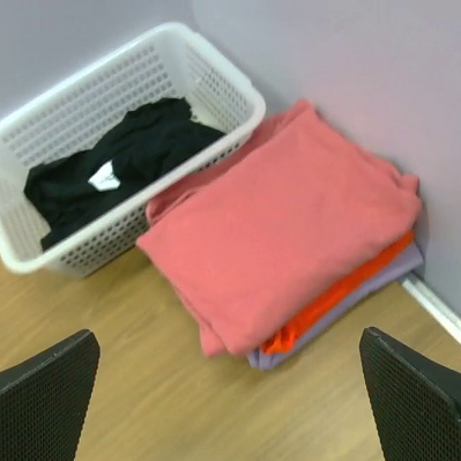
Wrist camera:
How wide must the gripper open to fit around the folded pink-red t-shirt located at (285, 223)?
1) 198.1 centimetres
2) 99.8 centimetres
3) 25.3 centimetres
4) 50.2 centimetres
3
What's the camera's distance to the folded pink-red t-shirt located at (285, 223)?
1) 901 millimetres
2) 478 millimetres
2
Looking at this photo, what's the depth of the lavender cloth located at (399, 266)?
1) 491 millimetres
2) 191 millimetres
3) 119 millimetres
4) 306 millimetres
1
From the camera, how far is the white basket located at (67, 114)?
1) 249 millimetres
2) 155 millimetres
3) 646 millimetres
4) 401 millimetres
3
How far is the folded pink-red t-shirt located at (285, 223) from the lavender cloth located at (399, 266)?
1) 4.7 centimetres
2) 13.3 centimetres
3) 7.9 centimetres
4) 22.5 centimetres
2
